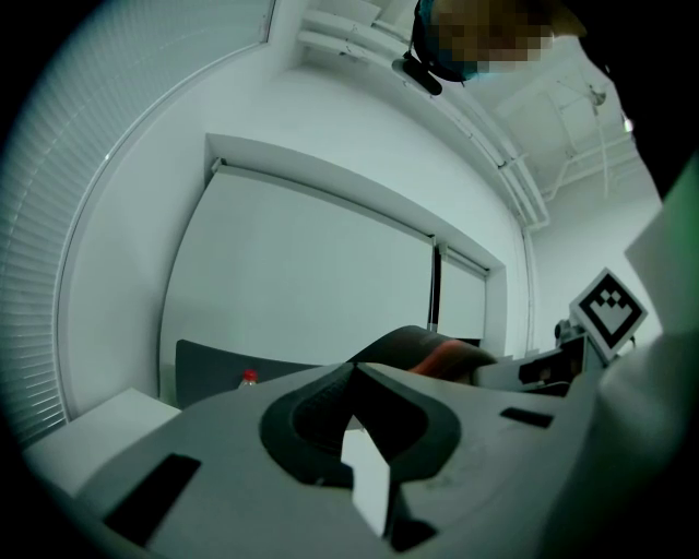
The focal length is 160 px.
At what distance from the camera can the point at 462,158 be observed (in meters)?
1.21

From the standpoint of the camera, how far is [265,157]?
591 mm

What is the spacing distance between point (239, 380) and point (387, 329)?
2.078ft

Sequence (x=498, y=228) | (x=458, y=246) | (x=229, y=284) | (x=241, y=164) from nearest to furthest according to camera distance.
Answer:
(x=229, y=284)
(x=241, y=164)
(x=458, y=246)
(x=498, y=228)

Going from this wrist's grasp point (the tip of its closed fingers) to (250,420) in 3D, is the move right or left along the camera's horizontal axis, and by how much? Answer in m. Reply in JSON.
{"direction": "left", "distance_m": 0.043}

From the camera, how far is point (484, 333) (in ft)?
3.92

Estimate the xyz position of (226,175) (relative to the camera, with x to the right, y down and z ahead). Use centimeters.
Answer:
(-58.0, -49.2, 58.1)

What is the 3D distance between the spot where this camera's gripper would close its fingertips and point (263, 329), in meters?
0.59

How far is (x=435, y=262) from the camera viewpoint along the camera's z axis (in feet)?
3.56

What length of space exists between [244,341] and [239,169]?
0.77m

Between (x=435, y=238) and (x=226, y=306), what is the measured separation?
47.02 inches

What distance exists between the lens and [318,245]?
70.2 centimetres

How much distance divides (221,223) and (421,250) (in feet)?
3.38

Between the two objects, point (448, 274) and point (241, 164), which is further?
point (448, 274)

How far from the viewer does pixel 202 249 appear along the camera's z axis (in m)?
0.52

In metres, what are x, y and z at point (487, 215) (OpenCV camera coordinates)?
(1.230, -0.582, 1.170)

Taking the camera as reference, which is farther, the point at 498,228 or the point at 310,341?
the point at 498,228

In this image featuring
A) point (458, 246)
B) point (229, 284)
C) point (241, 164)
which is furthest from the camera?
point (458, 246)

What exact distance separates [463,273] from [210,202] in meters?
1.66

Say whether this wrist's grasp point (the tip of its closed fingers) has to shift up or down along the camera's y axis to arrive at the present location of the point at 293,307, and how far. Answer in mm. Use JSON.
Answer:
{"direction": "down", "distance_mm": 55}

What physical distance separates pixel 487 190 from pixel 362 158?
5.263 feet

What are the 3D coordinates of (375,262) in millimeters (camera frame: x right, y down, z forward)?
(119, -87, 796)

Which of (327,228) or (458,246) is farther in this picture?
(458,246)

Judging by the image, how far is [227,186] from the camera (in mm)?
580

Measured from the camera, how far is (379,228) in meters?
0.84

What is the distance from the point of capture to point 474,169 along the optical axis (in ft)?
4.24

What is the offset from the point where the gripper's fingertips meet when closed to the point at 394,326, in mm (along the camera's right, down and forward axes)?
(211, 181, 677)
